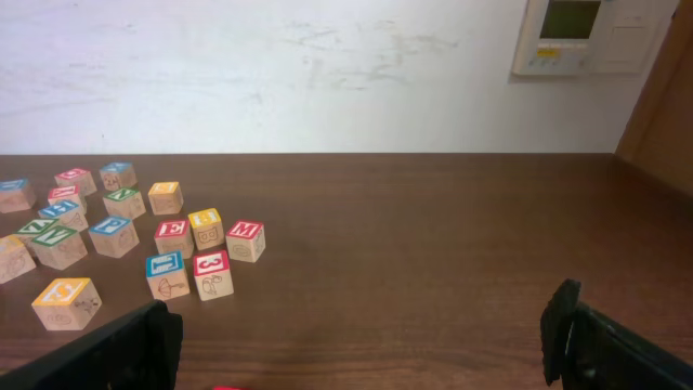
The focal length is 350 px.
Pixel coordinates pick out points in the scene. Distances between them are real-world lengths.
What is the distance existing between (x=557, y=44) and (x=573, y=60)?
44 millimetres

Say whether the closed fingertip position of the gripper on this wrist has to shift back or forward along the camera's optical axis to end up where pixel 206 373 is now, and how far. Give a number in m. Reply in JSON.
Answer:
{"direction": "forward", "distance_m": 0.166}

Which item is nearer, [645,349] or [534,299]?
[645,349]

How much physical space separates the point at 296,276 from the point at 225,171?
27.6 cm

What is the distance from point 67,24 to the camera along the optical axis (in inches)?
19.92

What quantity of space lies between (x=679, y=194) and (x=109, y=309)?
76.6cm

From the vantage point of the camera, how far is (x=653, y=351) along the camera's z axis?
0.212 feet

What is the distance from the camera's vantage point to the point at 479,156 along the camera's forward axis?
64.3 centimetres

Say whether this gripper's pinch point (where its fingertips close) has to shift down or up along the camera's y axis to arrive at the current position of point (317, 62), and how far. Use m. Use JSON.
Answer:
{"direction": "up", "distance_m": 0.244}

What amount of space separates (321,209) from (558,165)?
44.3 centimetres

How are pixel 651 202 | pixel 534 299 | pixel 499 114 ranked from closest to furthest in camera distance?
pixel 534 299 < pixel 651 202 < pixel 499 114

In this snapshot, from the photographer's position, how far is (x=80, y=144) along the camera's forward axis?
1.955 feet

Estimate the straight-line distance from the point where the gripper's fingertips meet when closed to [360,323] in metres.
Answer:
0.224

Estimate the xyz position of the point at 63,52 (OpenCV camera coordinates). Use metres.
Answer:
(-0.422, -0.213, 0.524)

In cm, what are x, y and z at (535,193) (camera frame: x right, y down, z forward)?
(28.9, 0.0, 52.5)

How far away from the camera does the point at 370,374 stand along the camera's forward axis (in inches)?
10.34

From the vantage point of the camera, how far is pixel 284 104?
0.588 m

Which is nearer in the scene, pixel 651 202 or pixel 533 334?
pixel 533 334

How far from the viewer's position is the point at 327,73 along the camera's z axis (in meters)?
0.568

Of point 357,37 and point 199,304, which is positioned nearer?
point 199,304

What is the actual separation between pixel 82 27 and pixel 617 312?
2.466 ft

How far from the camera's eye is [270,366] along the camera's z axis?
26.6 centimetres

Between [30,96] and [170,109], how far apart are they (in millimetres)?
212

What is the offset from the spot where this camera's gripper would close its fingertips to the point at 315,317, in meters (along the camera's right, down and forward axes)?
(-0.024, 0.075, 0.214)

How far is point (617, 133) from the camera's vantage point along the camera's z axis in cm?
66.3

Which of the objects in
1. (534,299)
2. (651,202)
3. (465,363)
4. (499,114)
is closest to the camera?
(465,363)

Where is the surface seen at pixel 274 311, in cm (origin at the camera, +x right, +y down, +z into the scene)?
(-6.2, 10.6, 31.4)
